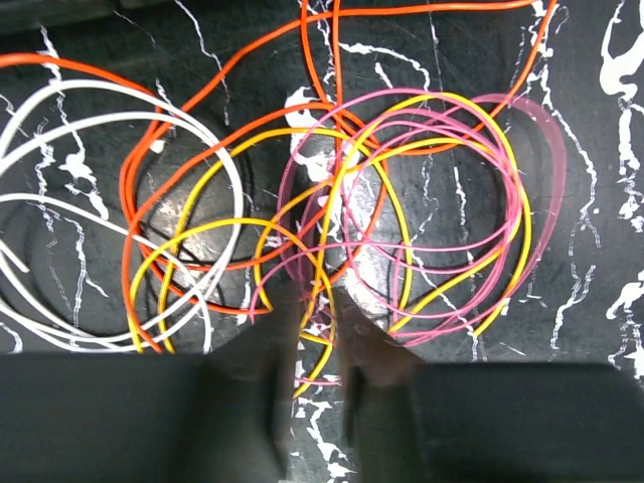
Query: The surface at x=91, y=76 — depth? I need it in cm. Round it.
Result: 14 cm.
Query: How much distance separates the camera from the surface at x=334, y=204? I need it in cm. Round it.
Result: 16 cm.
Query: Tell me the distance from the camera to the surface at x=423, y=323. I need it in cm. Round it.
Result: 18 cm.
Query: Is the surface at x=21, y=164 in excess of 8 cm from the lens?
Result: Yes.
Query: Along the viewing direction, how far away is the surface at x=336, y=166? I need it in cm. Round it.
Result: 15 cm.
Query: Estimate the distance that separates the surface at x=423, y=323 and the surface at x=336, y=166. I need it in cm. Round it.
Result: 8 cm.
